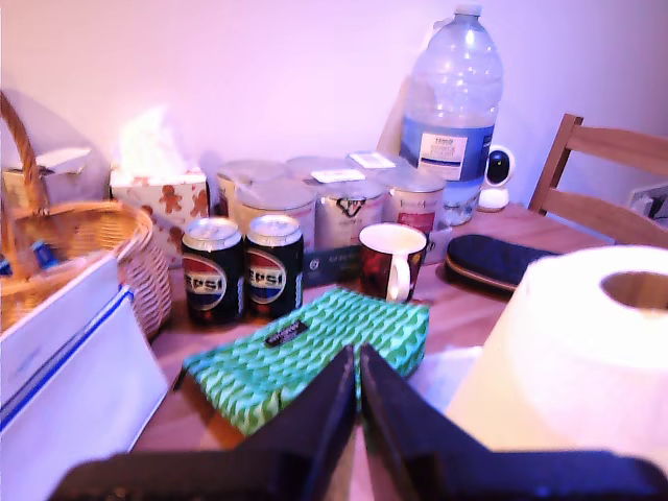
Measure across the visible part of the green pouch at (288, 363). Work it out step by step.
Real size ≈ 22.6 cm
Edges: (205, 394), (428, 311)
Apparent size = √((428 - 205)² + (394 - 311)²) = 238 px
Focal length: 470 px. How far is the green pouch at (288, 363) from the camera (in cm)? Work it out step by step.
Distance from the camera = focal length × real size / apparent size = 470 × 22.6 / 238 = 44.6 cm
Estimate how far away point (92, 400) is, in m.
0.34
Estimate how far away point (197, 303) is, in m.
0.51
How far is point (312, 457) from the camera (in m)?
0.07
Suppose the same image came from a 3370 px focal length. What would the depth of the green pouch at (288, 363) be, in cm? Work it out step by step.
Distance from the camera = focal length × real size / apparent size = 3370 × 22.6 / 238 = 320.0 cm
